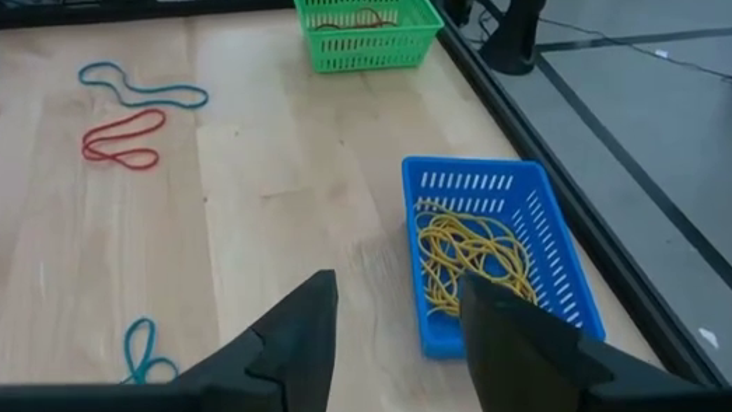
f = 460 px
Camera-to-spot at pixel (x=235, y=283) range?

13.1 inches

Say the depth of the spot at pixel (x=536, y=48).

87.1 inches

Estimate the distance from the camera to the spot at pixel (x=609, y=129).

72.7 inches

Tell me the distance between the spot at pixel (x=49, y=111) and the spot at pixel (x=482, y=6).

94.9 inches

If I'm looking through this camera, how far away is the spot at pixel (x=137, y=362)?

11.4 inches

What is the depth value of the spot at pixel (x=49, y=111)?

16.9 inches

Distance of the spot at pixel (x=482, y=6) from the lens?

95.8 inches

